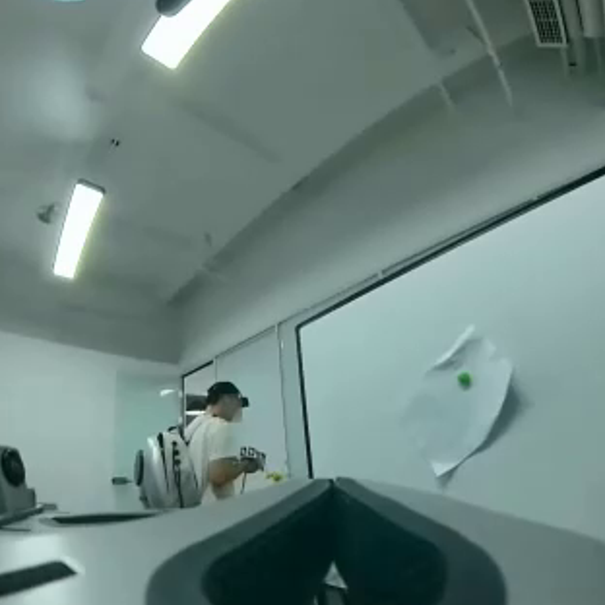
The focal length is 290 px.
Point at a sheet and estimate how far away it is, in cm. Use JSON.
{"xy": [472, 404], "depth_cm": 62.0}
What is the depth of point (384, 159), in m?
2.16
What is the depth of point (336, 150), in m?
2.11
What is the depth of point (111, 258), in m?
2.69
